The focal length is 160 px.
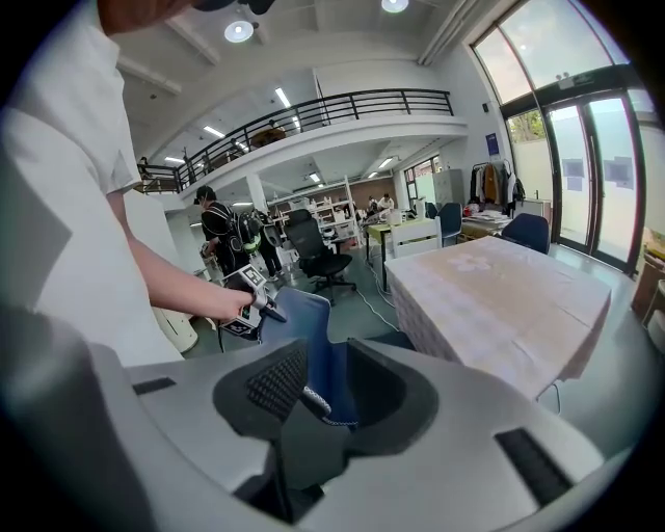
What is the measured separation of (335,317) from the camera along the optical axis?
5.185 ft

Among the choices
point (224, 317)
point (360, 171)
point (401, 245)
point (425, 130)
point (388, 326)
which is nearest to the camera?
point (224, 317)

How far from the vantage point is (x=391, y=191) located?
17.623 ft

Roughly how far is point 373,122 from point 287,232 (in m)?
3.022

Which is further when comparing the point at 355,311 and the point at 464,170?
the point at 464,170

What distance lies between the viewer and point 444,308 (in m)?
0.349

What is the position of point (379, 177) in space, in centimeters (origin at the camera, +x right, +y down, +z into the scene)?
(184.5, -320.2, 528.6)

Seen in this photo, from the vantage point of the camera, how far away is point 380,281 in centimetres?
203.8

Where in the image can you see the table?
(499, 282)

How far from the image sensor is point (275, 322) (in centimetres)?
39.4

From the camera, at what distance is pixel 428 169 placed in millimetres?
4725

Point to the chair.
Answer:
[313, 334]

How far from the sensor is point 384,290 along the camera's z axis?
5.723 feet

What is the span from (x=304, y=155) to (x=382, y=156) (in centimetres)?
274.9

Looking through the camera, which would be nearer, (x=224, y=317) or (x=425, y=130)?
(x=224, y=317)

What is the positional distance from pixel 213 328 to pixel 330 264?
1871 mm

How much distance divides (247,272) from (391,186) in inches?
245.49

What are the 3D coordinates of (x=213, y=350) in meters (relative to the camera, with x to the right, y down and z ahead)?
(-1.345, 1.013, 1.425)

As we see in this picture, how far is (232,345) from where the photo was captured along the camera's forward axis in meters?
1.491
